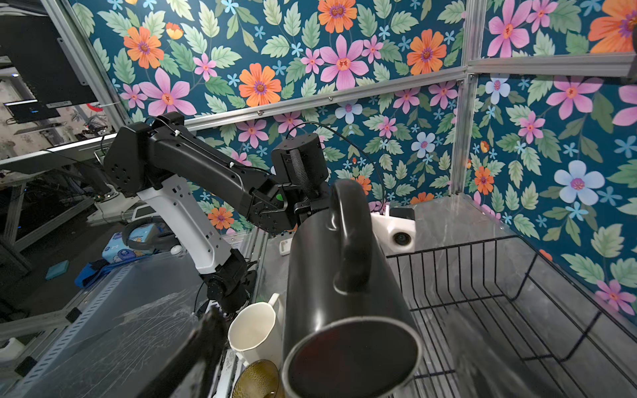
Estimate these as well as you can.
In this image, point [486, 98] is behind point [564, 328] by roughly 25.8 cm.
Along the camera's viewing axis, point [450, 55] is 68.6 cm out.
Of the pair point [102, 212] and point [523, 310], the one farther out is point [102, 212].
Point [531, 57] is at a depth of 50.2 cm.
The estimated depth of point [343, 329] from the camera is 10.5 cm.
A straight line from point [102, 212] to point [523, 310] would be 163.0 cm long.
